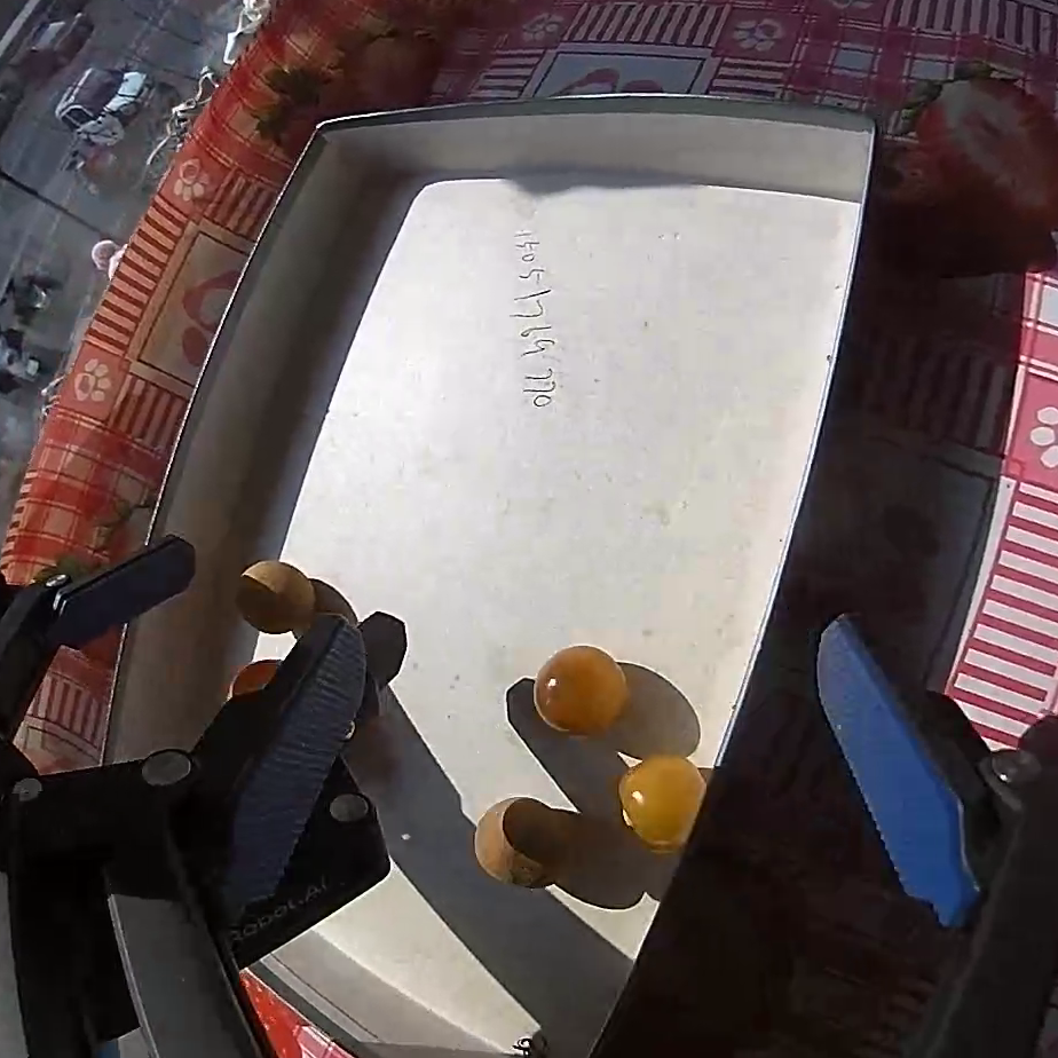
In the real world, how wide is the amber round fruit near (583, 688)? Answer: 2.3 centimetres
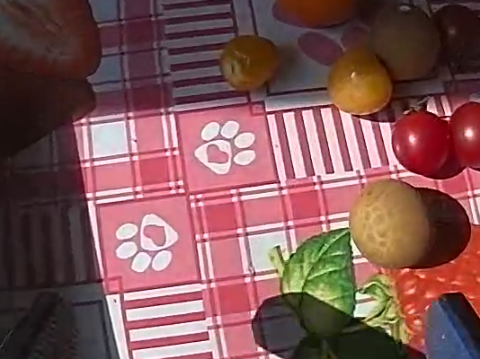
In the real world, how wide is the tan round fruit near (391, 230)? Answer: 2.4 centimetres
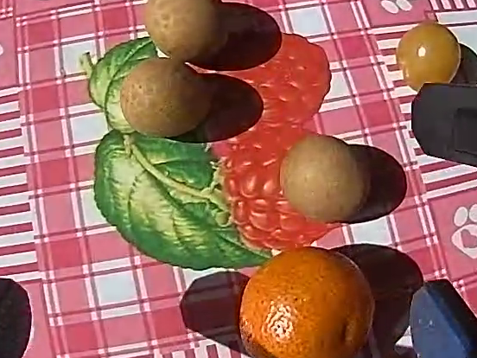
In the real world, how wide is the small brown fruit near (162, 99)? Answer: 2.6 centimetres
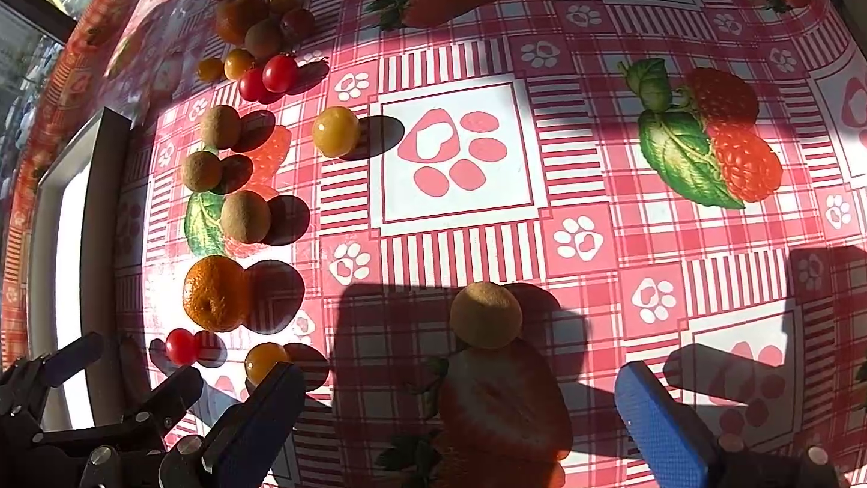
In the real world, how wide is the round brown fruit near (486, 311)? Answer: 2.6 centimetres
